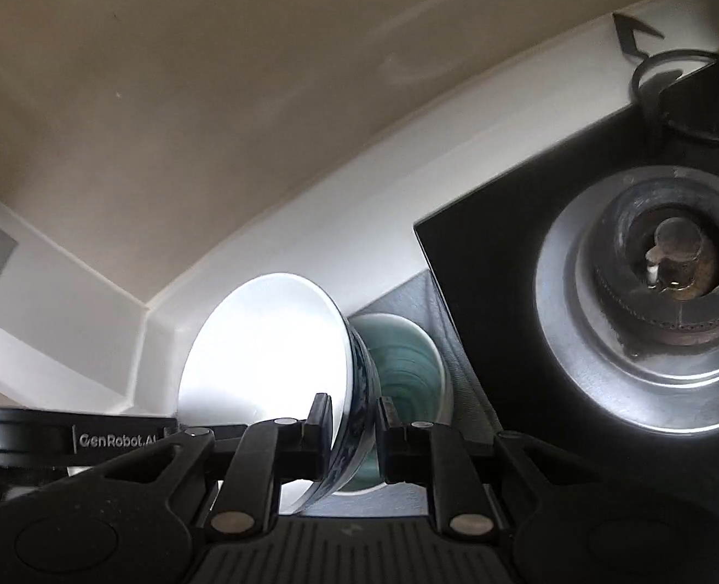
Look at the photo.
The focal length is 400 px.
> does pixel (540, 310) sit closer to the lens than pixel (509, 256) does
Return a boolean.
true
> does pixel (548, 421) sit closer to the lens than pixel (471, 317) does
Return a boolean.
true
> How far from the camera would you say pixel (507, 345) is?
0.255 meters
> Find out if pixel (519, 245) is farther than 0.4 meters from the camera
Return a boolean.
false
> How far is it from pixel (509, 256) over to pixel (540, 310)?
0.055 meters
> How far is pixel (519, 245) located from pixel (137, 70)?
0.365 meters
